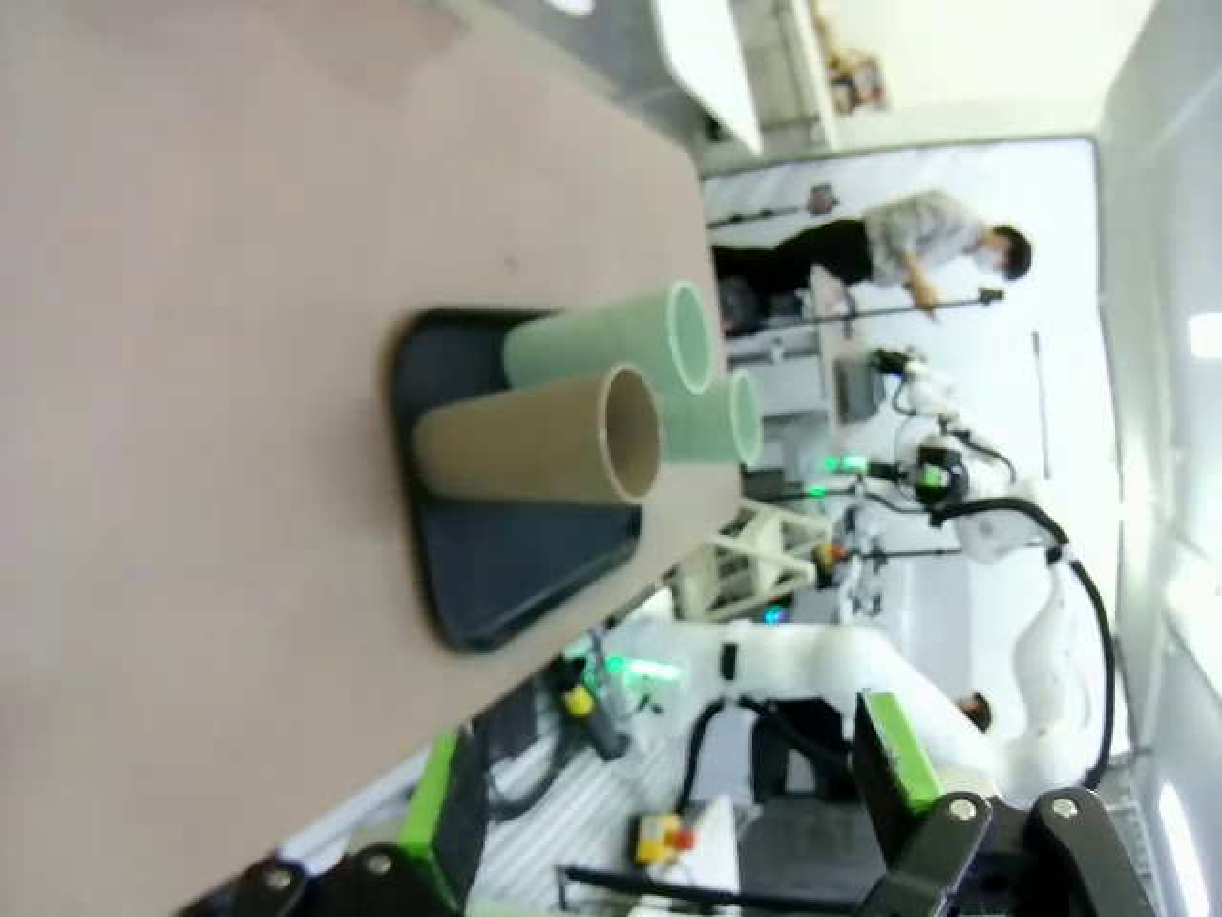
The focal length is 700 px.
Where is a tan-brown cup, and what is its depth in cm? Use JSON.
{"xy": [569, 440], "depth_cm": 39.9}
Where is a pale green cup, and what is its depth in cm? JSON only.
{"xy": [655, 333], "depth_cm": 49.5}
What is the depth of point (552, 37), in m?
2.228
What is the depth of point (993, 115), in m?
2.925
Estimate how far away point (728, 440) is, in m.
0.610
